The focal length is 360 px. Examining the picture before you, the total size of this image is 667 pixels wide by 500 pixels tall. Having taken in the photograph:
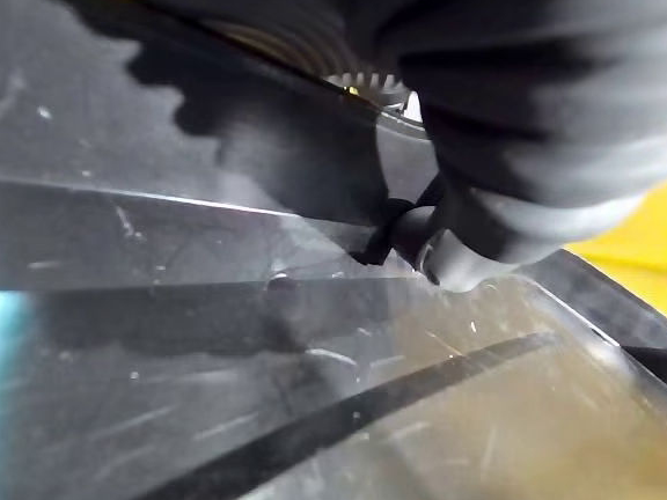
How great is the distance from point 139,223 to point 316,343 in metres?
0.05

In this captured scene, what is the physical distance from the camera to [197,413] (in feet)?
0.21

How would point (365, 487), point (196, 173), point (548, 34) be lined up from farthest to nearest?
point (196, 173) > point (365, 487) > point (548, 34)

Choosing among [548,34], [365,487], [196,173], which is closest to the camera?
[548,34]

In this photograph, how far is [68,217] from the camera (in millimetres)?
81

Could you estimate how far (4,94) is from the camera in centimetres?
7.2

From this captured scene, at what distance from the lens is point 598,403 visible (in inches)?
4.94

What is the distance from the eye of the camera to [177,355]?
0.233ft

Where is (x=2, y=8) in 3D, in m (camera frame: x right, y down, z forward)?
(-0.059, -0.043, 0.066)

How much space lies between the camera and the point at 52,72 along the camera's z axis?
7.4 cm

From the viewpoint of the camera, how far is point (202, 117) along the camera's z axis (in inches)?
3.45

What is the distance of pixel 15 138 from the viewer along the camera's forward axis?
0.08m

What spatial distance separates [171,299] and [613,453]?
13.4cm

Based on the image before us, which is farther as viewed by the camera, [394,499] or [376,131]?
[376,131]

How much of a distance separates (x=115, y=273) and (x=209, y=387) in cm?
3.2

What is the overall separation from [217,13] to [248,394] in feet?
0.25

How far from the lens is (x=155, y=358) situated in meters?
0.07

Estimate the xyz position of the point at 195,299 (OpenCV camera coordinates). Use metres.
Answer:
(-0.032, 0.011, 0.084)

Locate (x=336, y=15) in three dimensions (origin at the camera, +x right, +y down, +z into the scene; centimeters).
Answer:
(0.1, -4.0, 6.5)

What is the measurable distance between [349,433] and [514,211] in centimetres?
5.6

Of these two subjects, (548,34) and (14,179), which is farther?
(14,179)

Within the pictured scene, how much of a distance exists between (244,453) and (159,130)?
0.07 m
